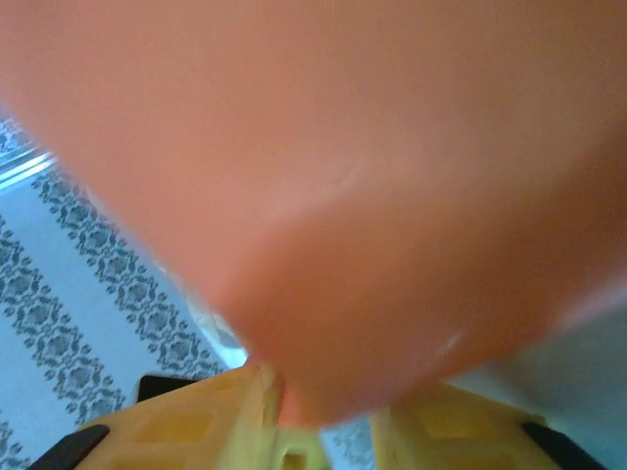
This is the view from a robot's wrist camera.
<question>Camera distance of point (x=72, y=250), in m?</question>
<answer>0.640 meters from the camera.</answer>
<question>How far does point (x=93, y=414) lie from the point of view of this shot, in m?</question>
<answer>It's roughly 0.560 meters from the lens.</answer>
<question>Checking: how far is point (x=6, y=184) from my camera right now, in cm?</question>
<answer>65.4 centimeters or so.</answer>
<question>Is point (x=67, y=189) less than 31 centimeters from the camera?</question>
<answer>No.</answer>
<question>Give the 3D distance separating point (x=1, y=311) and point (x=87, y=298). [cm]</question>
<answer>They're about 12.2 centimeters apart.</answer>
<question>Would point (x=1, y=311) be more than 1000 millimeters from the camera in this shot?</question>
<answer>No.</answer>
